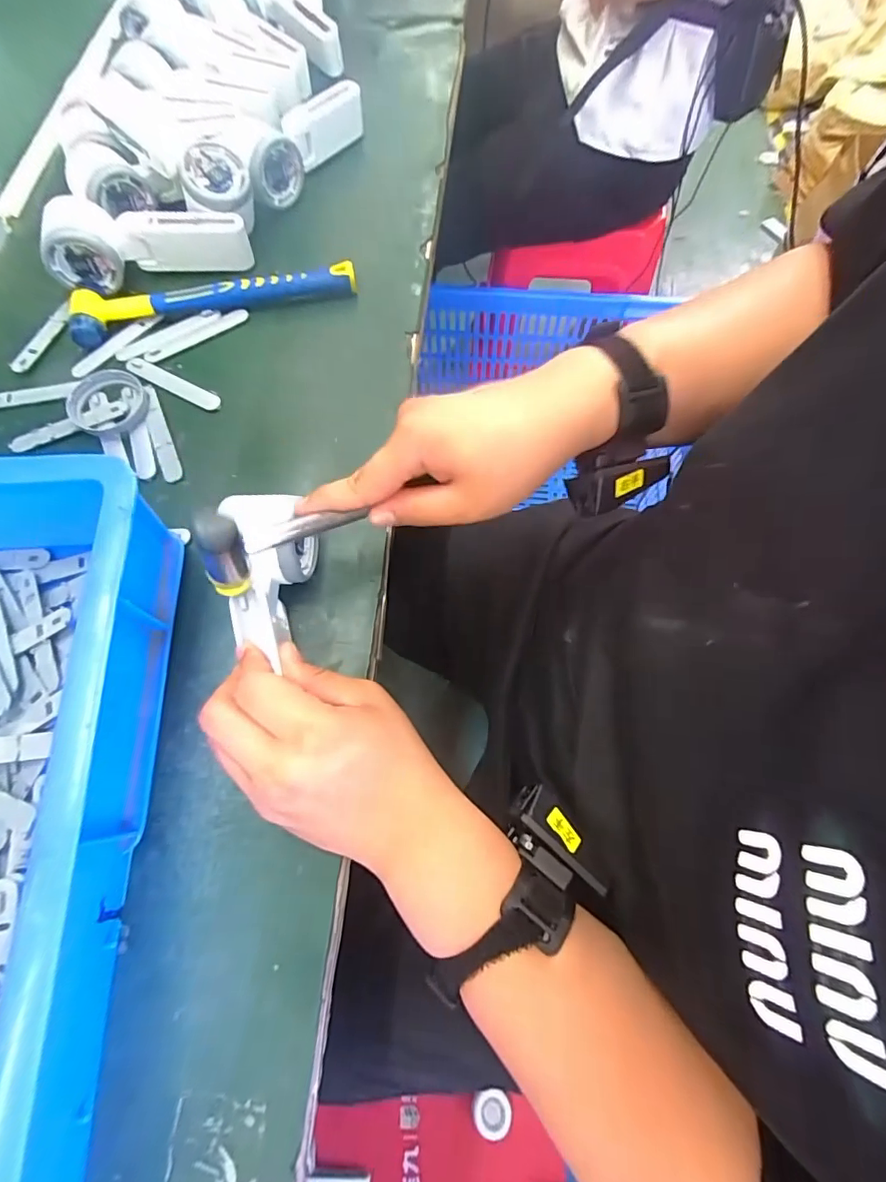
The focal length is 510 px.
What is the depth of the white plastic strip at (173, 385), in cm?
43.1
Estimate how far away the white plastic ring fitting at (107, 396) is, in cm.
41.0
